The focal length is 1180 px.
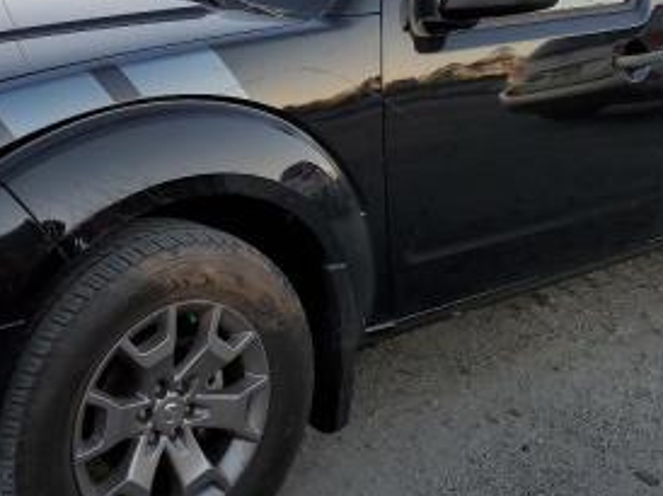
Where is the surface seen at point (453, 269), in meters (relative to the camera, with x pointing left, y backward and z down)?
(-0.34, -3.32, 0.06)

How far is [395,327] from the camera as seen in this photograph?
128 inches

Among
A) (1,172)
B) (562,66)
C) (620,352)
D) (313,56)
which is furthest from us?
(620,352)

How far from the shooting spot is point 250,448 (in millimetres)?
2885

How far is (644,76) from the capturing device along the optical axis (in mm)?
3672

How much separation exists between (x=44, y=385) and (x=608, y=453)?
1830 millimetres

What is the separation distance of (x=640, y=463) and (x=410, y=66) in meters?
1.37

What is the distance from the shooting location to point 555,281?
12.2 ft

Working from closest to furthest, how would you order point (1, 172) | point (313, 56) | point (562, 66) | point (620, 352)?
point (1, 172), point (313, 56), point (562, 66), point (620, 352)

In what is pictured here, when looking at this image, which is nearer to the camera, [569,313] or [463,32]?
[463,32]

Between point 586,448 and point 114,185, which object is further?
point 586,448

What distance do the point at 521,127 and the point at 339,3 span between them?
2.28 feet

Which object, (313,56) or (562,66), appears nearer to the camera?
(313,56)

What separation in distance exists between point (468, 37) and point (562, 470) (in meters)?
1.26

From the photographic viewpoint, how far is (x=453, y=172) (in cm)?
320

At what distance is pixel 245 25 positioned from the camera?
9.39ft

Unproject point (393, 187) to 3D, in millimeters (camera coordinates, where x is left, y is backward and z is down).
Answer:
(-159, -3068, -158)

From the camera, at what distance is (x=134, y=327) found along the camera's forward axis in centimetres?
254

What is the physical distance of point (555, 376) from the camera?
13.3ft

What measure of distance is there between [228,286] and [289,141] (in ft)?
1.24

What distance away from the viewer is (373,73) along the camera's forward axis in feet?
9.72

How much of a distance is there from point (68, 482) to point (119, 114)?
2.58 ft

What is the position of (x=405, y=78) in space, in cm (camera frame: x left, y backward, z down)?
(-19, -303, -44)
